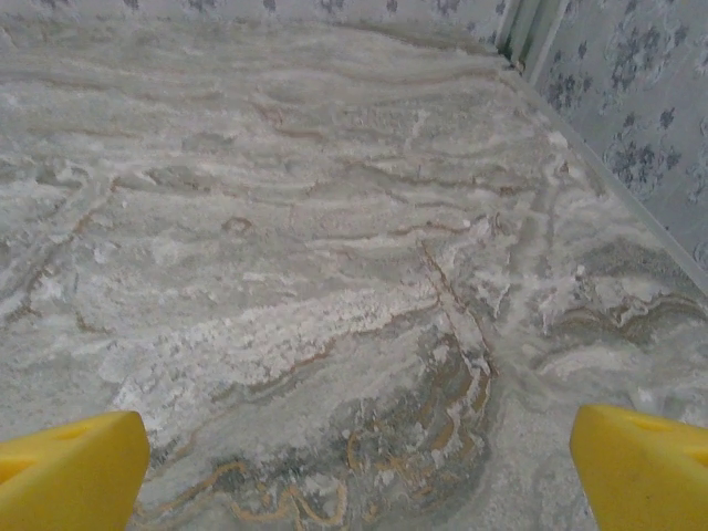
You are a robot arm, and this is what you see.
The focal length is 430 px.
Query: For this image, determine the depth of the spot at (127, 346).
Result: 17.4 cm
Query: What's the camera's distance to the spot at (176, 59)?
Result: 33.4 cm
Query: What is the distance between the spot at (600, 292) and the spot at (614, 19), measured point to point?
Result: 27.2 cm
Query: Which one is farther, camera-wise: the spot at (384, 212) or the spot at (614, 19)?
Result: the spot at (614, 19)
